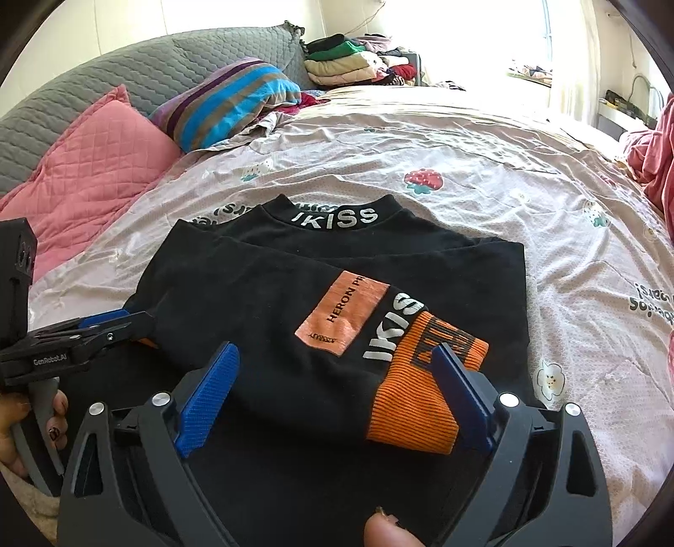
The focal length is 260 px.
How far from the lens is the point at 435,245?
23.0 cm

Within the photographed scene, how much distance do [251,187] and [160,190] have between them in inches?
11.60

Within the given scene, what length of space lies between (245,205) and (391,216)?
205mm

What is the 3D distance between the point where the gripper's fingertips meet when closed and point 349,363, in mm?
28

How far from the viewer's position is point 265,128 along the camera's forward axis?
606mm

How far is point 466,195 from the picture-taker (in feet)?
0.979

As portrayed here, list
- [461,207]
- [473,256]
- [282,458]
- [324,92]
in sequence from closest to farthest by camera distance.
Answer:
[282,458], [473,256], [461,207], [324,92]

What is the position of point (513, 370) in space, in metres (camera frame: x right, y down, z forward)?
(0.114, 0.060, 0.128)

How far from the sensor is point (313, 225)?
27.0cm

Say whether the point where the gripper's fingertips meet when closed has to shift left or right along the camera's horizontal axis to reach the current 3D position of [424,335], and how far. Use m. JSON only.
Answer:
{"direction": "right", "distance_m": 0.054}

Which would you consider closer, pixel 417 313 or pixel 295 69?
pixel 417 313

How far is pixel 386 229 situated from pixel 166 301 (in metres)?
0.221

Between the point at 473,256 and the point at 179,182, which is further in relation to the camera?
the point at 179,182

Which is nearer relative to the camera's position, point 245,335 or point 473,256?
point 245,335

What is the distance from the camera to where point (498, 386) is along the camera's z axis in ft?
0.412

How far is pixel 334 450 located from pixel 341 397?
0.032m

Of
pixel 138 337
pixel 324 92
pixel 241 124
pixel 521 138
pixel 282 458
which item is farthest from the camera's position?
pixel 324 92

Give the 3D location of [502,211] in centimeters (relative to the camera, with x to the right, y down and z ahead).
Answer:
(20.9, -8.1, 26.7)

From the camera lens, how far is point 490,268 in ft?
0.618

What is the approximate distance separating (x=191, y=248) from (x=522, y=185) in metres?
0.458

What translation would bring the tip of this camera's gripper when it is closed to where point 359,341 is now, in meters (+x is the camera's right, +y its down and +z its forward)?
(0.015, 0.006, 0.034)

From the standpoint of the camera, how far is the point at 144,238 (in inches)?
13.68

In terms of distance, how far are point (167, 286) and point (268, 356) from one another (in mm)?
133

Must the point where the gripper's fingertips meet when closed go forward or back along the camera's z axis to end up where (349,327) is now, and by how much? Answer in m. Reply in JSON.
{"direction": "forward", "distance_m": 0.044}

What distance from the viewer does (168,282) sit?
214 millimetres

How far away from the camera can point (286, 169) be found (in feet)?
1.299

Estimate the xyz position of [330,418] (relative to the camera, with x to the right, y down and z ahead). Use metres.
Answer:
(-0.003, 0.074, 0.120)
